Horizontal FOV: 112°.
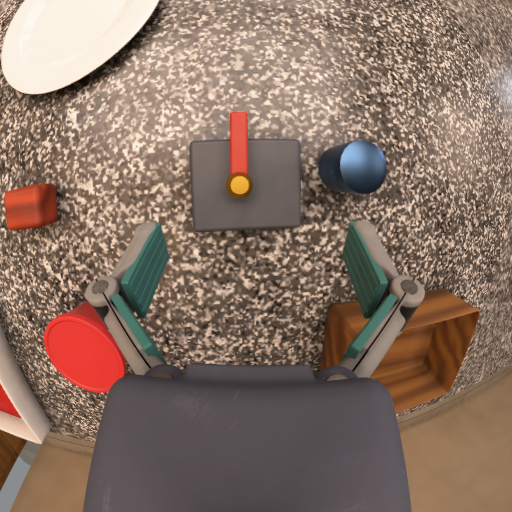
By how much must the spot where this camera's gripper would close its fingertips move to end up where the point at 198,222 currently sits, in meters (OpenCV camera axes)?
(-0.061, -0.027, 0.139)

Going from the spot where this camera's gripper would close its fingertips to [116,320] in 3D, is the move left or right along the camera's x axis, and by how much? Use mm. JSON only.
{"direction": "left", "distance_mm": 50}

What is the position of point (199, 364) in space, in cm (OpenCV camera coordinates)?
(-1.4, 2.8, 6.2)

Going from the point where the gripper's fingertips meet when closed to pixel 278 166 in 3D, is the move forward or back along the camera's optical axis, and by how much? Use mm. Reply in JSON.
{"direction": "forward", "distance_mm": 132}

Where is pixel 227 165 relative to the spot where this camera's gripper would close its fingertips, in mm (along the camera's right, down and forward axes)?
(-29, -85, 126)

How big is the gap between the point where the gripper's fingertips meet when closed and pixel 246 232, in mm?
163

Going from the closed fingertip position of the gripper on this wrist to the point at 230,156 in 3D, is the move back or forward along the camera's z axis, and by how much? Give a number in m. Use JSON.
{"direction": "forward", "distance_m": 0.114}

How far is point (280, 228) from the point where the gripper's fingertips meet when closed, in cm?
16.9

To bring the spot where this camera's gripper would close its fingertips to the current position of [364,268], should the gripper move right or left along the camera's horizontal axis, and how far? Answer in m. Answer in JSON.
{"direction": "right", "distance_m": 0.049}

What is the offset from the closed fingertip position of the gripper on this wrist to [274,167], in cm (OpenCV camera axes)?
(2.0, -8.5, 13.2)

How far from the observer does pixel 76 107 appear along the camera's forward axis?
23.1 cm

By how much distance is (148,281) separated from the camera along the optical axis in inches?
4.51

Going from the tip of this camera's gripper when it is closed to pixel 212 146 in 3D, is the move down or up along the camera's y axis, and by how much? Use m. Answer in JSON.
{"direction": "up", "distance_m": 0.105}

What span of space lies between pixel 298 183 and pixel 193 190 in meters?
0.113

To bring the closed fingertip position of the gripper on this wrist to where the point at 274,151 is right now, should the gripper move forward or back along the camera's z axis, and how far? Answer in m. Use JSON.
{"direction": "forward", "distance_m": 0.127}

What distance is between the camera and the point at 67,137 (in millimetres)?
240

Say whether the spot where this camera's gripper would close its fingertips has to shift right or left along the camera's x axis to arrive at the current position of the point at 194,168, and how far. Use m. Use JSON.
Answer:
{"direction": "left", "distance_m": 0.064}

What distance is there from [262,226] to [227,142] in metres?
0.098

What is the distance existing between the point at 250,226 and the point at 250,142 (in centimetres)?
9.0

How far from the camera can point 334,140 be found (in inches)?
11.00
